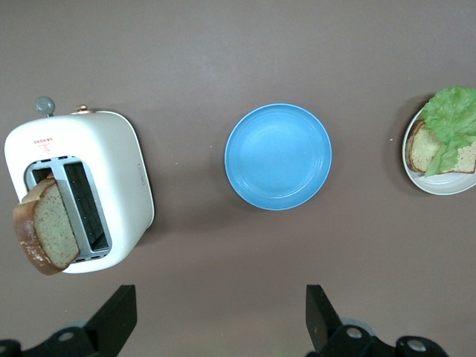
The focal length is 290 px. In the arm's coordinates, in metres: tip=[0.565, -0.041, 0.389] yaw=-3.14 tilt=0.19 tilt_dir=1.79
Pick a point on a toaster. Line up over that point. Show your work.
Toaster: pixel (88, 148)
Where the gripper would land: (225, 159)
Offset right in the image ≈ -0.176 m
Offset up in the image ≈ 0.048 m
Image right, in the arm's axes = (cos(yaw), sin(yaw)) = (cos(-3.14), sin(-3.14)) = (-1.000, -0.002)
Image up, in the arm's axes = (-sin(yaw), cos(yaw)) = (0.002, -1.000)
Move = offset right × image right + offset up × image up = -0.176 × (-1.000, -0.002) + 0.048 × (0.002, -1.000) = (0.176, -0.048) m
Goal = tip + move = (0.565, -0.041) + (0.176, -0.048) = (0.741, -0.089) m
Distance to move = √(0.176² + (-0.048)²) = 0.182 m
Lined up before moving (within 0.02 m)? 0.182 ≥ 0.02, so no
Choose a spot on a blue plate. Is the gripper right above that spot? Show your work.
Blue plate: pixel (278, 152)
Where the gripper would land: (225, 159)
Offset right in the image ≈ 0.100 m
Offset up in the image ≈ 0.008 m
Image right, in the arm's axes = (cos(yaw), sin(yaw)) = (cos(-3.14), sin(-3.14)) = (-1.000, -0.002)
Image up, in the arm's axes = (-sin(yaw), cos(yaw)) = (0.002, -1.000)
Move = offset right × image right + offset up × image up = 0.100 × (-1.000, -0.002) + 0.008 × (0.002, -1.000) = (-0.100, -0.008) m
Goal = tip + move = (0.565, -0.041) + (-0.100, -0.008) = (0.465, -0.049) m
Distance to move = √((-0.100)² + (-0.008)²) = 0.100 m
Lined up (within 0.02 m)? 0.100 ≥ 0.02, so no
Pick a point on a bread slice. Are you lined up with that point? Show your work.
Bread slice: pixel (45, 233)
Where the gripper would land: (225, 159)
Offset right in the image ≈ -0.213 m
Offset up in the image ≈ -0.043 m
Image right, in the arm's axes = (cos(yaw), sin(yaw)) = (cos(-3.14), sin(-3.14)) = (-1.000, -0.002)
Image up, in the arm's axes = (-sin(yaw), cos(yaw)) = (0.002, -1.000)
Move = offset right × image right + offset up × image up = -0.213 × (-1.000, -0.002) + (-0.043) × (0.002, -1.000) = (0.213, 0.043) m
Goal = tip + move = (0.565, -0.041) + (0.213, 0.043) = (0.778, 0.002) m
Distance to move = √(0.213² + 0.043²) = 0.217 m
Lined up (within 0.02 m)? 0.217 ≥ 0.02, so no
